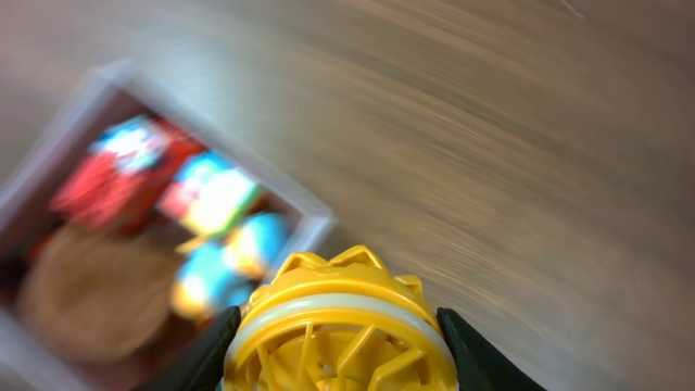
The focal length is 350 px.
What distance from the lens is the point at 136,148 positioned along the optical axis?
0.267 meters

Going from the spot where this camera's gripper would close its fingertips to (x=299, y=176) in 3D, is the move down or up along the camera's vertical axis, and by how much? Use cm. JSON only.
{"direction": "up", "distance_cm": 5.1}

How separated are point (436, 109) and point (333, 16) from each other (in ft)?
0.442

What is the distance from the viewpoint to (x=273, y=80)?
33.7 cm

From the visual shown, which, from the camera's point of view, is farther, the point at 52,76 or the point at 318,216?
the point at 52,76

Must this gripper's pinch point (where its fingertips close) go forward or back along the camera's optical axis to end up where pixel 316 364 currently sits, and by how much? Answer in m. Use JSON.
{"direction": "back", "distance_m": 0.023}

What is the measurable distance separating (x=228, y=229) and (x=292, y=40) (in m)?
0.192

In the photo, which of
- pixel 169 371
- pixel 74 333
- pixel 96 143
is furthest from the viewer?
pixel 96 143

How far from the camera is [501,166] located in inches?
12.38

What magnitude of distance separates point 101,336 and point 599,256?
1.322 ft

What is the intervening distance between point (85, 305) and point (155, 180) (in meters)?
0.104

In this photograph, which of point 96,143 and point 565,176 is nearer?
point 96,143

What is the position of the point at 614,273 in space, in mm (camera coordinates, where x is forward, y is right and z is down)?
(298, 230, 67)

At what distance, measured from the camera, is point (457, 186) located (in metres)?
0.314

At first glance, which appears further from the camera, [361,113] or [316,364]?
[361,113]

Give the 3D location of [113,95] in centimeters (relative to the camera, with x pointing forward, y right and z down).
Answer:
(27.9, -18.4, -7.9)

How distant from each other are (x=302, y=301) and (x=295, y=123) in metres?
0.274

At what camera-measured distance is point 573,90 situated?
320 mm

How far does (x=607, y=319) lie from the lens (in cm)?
29.3

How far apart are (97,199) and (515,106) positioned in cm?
35.8

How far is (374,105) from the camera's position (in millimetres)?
328

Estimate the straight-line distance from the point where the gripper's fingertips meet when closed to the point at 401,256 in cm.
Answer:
22.1

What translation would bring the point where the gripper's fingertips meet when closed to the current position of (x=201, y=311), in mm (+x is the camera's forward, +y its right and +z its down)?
(173, -109, 54)

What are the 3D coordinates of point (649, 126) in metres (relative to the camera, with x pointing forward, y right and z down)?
(0.312, 0.273, -0.061)

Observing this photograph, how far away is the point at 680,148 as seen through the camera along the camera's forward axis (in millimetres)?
308

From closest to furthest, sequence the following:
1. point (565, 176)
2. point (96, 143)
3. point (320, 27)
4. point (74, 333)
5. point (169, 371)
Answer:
point (169, 371) → point (74, 333) → point (96, 143) → point (565, 176) → point (320, 27)

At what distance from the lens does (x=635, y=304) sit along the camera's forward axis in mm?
294
